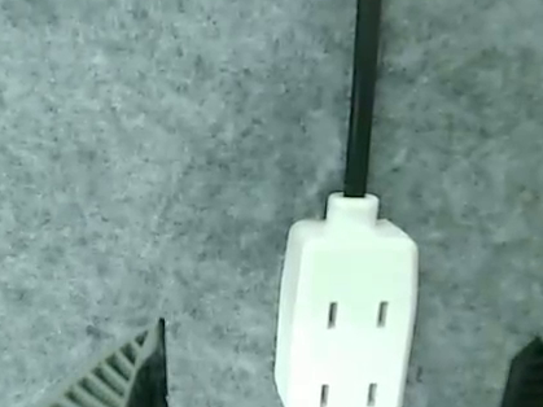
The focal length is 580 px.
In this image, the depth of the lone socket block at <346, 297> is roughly 0.137 m.
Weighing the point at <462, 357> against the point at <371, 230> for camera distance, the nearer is the point at <371, 230>.
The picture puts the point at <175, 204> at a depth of 0.147 m.
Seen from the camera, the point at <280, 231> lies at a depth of 0.153 m.
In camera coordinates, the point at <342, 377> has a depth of 0.142 m.
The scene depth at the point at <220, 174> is 0.147 m.
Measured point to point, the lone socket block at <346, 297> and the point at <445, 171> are 0.044 m apart.
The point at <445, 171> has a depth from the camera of 0.155 m.
